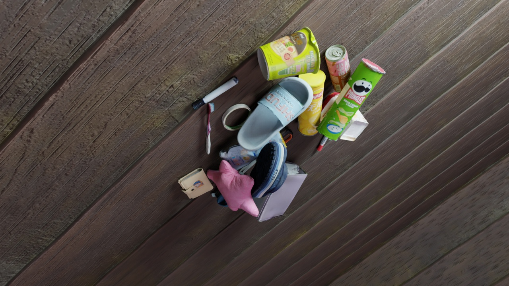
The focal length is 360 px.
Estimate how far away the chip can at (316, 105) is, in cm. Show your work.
Edges: (312, 73), (311, 136)
Actual span across the line of sight ≈ 18.0 cm
Span in the image = √((312 − 311)² + (136 − 73)²) = 63 px
Depth = focal length × actual span ÷ span in the image = 360 × 18.0 ÷ 63 = 102.9 cm
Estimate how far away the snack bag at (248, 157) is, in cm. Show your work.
Edges: (222, 158), (280, 133)
Actual span across the line of sight ≈ 18.3 cm
Span in the image = √((280 − 222)² + (158 − 133)²) = 63 px
Depth = focal length × actual span ÷ span in the image = 360 × 18.3 ÷ 63 = 104.6 cm
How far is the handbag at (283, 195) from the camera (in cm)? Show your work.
Edges: (303, 169), (257, 220)
Actual span across the line of sight ≈ 23.5 cm
Span in the image = √((303 − 257)² + (220 − 169)²) = 69 px
Depth = focal length × actual span ÷ span in the image = 360 × 23.5 ÷ 69 = 122.6 cm
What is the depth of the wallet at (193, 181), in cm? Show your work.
Edges: (182, 191), (207, 177)
Actual span across the line of sight ≈ 8.9 cm
Span in the image = √((207 − 182)² + (191 − 177)²) = 29 px
Depth = focal length × actual span ÷ span in the image = 360 × 8.9 ÷ 29 = 110.5 cm
